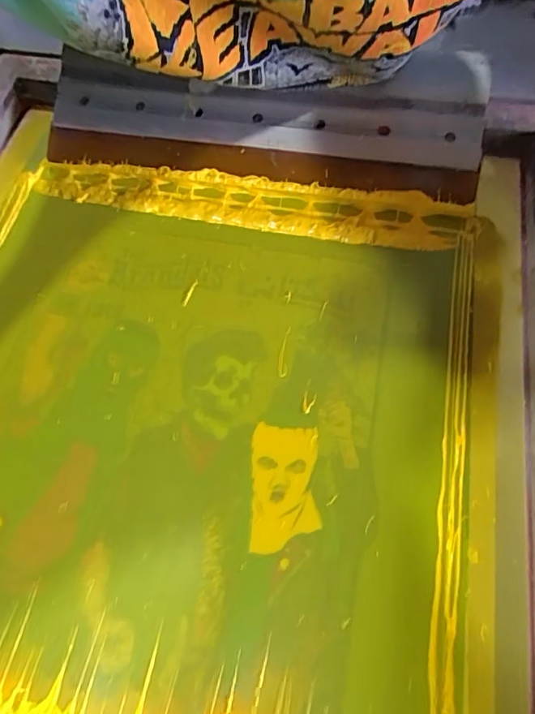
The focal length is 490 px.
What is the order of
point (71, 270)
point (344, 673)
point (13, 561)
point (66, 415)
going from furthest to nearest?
point (71, 270) > point (66, 415) > point (13, 561) > point (344, 673)

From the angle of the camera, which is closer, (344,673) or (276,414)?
(344,673)

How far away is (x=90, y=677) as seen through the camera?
25.9 centimetres

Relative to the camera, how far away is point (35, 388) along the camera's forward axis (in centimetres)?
33.2

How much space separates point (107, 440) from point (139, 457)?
0.081 ft

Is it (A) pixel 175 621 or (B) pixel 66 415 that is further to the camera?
(B) pixel 66 415

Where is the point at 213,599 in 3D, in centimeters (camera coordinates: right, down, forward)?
(-3.0, 13.5, 27.1)

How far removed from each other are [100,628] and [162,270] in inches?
9.39

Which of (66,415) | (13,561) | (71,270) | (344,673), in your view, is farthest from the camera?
(71,270)

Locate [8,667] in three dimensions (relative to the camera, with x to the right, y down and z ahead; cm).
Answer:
(-14.0, 16.7, 26.2)

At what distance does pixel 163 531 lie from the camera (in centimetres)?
28.6

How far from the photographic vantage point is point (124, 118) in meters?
0.409

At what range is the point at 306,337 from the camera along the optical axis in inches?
13.34

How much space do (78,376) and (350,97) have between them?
29.6 cm

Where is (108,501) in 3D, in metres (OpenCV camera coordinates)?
(-0.097, 0.087, 0.295)

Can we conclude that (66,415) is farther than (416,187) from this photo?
No

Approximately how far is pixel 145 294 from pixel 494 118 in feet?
1.005

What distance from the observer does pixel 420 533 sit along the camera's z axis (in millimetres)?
281

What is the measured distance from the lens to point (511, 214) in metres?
0.380

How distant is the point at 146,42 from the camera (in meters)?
0.248

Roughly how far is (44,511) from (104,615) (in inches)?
2.79

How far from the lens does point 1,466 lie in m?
0.309

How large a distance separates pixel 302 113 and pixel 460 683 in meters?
0.392
